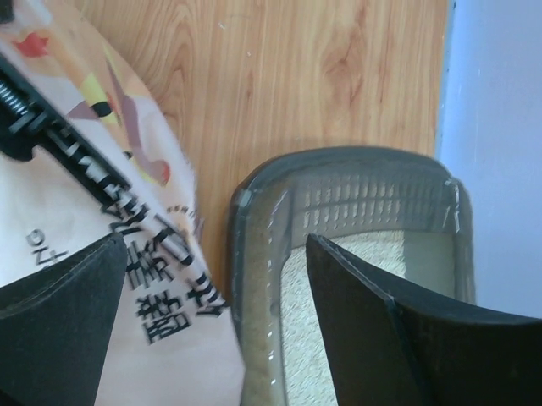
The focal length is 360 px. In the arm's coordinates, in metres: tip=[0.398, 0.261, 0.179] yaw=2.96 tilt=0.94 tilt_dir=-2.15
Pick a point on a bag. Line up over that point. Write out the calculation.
Bag: at (25, 217)
Going straight down, the gripper lands at: (188, 239)
Gap right in the image ≈ -0.066 m
Gap up in the image ≈ 0.010 m
Image right, in the arm's axes = (cos(yaw), sin(yaw)) = (cos(2.96), sin(2.96)) = (-0.984, 0.181)
Image up, in the arm's axes = (-sin(yaw), cos(yaw)) = (-0.181, -0.984)
Move = gap right × image right + gap up × image up = -0.066 × (-0.984, 0.181) + 0.010 × (-0.181, -0.984) = (0.063, -0.022) m
Goal = tip + move = (0.398, 0.261) + (0.063, -0.022) = (0.461, 0.239) m
Length of the move = √(0.063² + (-0.022)²) = 0.067 m
Lined up already (within 0.02 m)? 0.067 ≥ 0.02, so no
